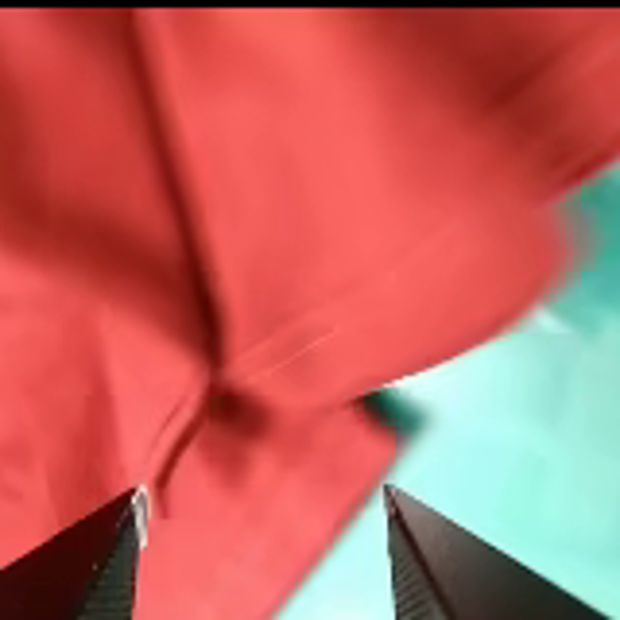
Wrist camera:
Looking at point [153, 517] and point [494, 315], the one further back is point [153, 517].
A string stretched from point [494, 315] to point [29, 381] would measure one hundred sixty-four millimetres.
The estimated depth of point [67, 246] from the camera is two hundred seventy-six millimetres.
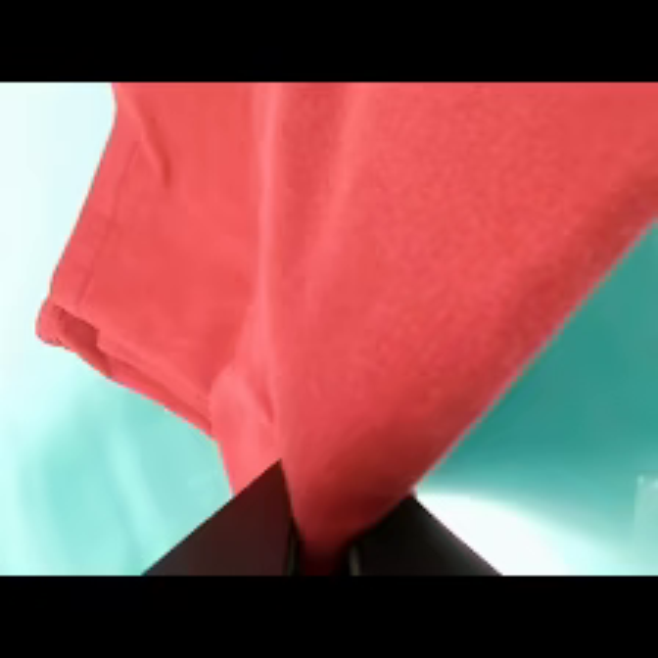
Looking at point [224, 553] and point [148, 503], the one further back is point [148, 503].
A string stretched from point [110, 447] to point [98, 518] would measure forty-six millimetres.
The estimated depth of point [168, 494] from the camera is three hundred ninety-one millimetres.
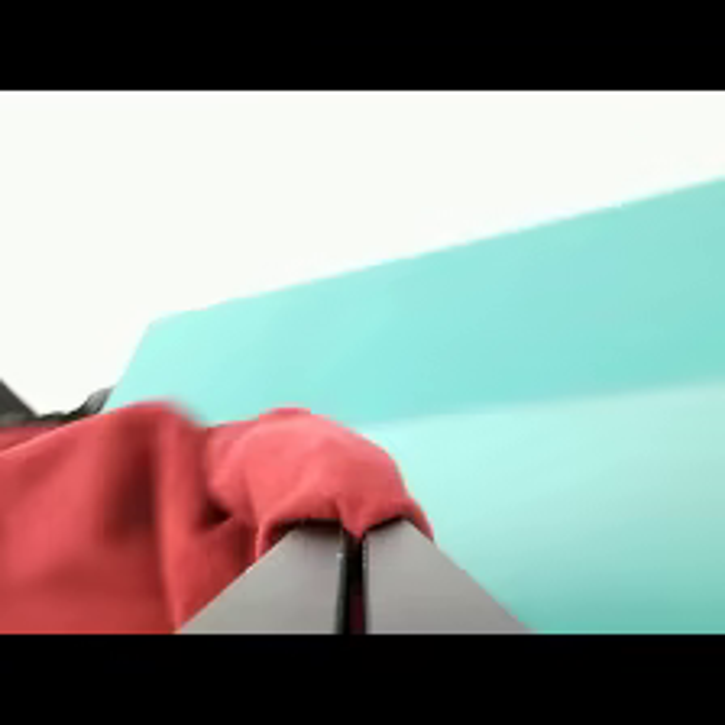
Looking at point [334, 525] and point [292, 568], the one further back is point [334, 525].
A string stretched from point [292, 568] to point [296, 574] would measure three millimetres.
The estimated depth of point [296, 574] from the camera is one hundred twenty-four millimetres.
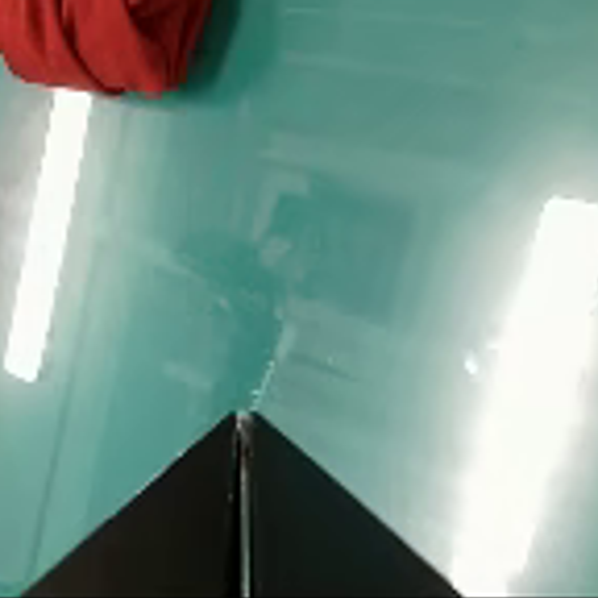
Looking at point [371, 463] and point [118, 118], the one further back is point [118, 118].
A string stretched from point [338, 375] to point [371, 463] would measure fifty-two millimetres.
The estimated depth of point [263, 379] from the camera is five hundred seventy-four millimetres.
